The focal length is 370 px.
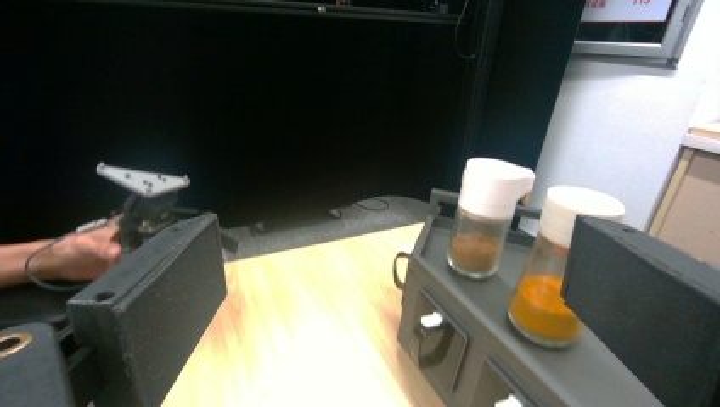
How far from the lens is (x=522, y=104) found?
1.507m

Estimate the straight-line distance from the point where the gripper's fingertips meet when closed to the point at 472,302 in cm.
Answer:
26.6

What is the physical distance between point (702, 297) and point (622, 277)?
16mm

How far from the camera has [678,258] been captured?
0.237 feet

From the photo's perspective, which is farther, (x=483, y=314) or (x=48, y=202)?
(x=48, y=202)

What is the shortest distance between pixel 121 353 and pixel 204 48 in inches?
49.27

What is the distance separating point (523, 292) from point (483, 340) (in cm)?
5.7

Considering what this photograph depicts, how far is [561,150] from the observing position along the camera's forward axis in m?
1.742

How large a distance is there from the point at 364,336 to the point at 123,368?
503 mm

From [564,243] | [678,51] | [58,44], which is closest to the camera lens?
[564,243]

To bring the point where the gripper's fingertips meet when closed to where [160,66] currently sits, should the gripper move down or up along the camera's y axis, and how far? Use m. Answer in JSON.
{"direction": "up", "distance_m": 0.412}

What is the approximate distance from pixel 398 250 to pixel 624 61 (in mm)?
1352

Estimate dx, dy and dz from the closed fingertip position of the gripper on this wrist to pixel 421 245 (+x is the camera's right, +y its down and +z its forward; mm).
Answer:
(66, 42, 333)

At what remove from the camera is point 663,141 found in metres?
1.379

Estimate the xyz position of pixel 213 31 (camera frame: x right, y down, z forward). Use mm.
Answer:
(-445, -528, 1121)

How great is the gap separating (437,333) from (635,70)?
5.157 feet

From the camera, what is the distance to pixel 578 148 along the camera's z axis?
167.1 cm

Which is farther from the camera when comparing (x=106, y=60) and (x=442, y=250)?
(x=106, y=60)

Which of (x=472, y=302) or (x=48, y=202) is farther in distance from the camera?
(x=48, y=202)

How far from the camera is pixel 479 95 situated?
147.0cm

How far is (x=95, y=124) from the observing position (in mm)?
1050

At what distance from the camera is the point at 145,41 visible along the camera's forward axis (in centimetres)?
104.1

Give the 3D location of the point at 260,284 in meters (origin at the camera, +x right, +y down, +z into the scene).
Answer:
(-0.170, 0.138, 0.638)

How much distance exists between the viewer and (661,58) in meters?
1.320

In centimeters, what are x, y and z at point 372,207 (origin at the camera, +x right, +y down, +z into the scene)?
(8.0, 2.0, 223.7)

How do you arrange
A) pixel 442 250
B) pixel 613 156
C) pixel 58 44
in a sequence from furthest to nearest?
pixel 613 156 → pixel 58 44 → pixel 442 250

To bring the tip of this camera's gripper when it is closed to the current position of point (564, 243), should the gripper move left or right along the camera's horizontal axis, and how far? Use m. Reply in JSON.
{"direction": "right", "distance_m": 0.159}
